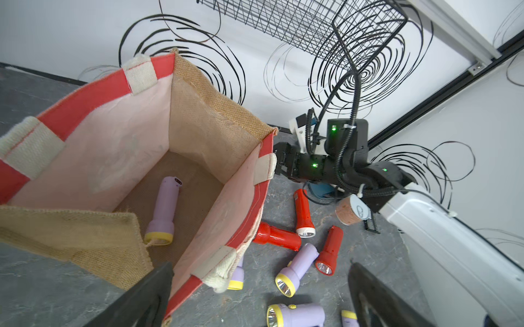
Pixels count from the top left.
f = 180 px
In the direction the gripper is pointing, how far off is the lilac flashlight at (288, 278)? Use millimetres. 174 mm.
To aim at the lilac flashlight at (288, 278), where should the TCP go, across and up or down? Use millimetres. Right by 58 mm, down by 275 mm.
